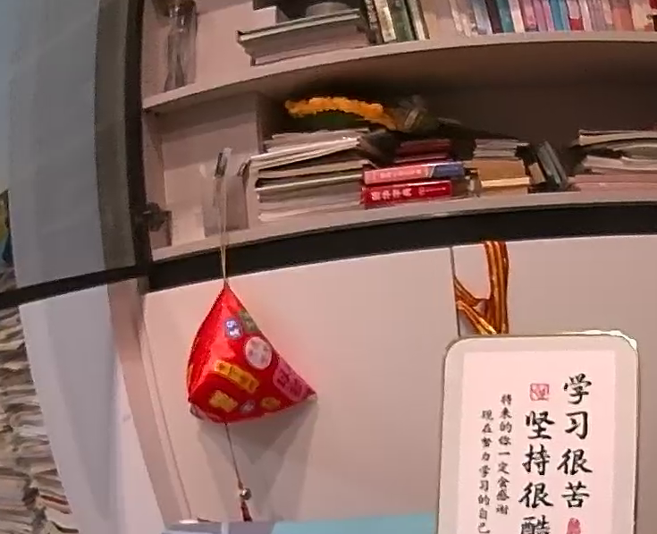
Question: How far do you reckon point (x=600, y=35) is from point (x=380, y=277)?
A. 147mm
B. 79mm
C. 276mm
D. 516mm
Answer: D. 516mm

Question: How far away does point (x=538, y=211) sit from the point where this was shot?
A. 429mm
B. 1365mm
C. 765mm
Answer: C. 765mm

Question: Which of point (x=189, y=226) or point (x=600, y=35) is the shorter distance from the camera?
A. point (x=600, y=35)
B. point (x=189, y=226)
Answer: A. point (x=600, y=35)

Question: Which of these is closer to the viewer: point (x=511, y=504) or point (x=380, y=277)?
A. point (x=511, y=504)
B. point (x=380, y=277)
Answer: A. point (x=511, y=504)

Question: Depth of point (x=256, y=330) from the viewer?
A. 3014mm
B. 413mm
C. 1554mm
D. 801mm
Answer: D. 801mm

